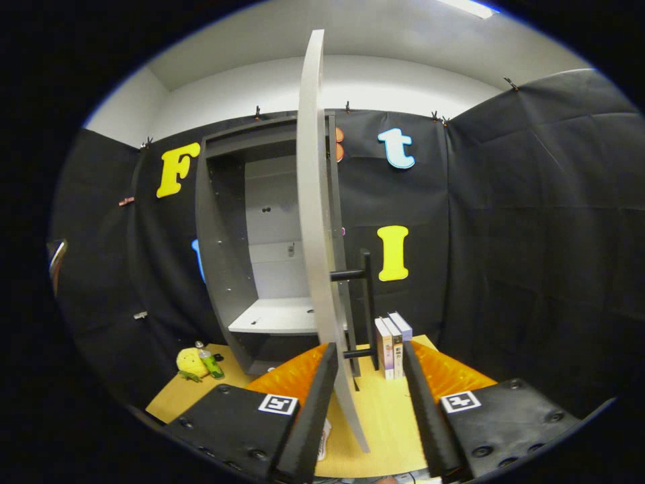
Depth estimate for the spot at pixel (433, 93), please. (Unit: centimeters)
95.3 cm
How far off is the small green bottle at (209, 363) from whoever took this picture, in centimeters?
61.4 cm
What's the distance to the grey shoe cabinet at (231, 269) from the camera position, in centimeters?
66.6 cm
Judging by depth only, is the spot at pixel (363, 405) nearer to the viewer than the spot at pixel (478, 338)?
yes
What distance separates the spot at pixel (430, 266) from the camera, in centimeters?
104.1 cm
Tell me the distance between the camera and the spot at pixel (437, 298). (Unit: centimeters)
105.5 cm
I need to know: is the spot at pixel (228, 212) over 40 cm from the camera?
yes
